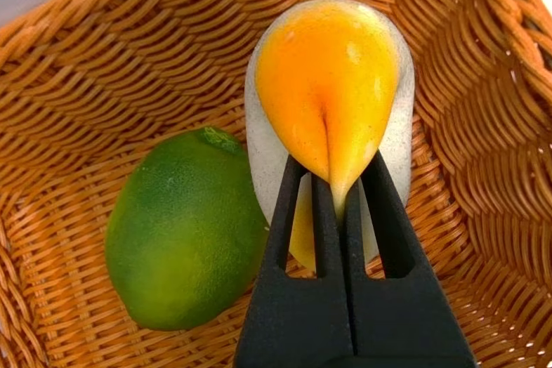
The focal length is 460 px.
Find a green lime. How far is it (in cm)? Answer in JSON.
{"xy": [182, 229], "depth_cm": 16.2}
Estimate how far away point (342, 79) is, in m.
0.09
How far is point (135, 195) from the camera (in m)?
0.17
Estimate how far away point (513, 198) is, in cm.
16.3
